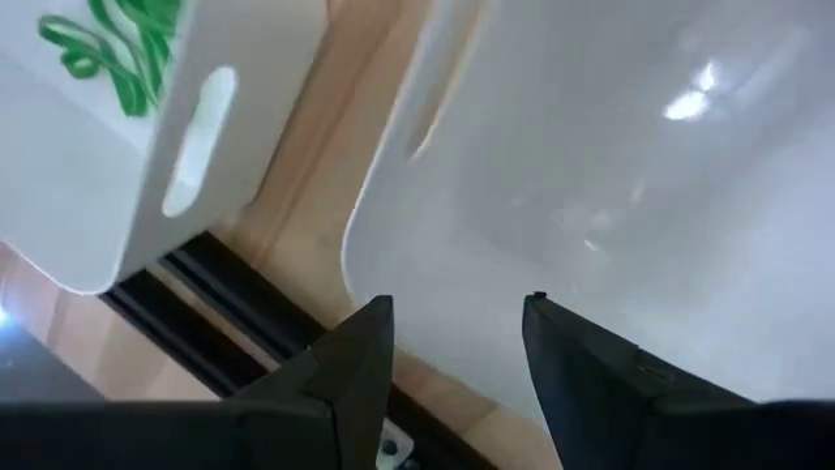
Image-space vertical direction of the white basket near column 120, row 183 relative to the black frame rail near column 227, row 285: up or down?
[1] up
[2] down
1
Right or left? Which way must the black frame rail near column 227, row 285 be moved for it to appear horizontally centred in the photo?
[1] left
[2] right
2
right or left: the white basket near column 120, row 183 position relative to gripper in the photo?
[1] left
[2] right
1
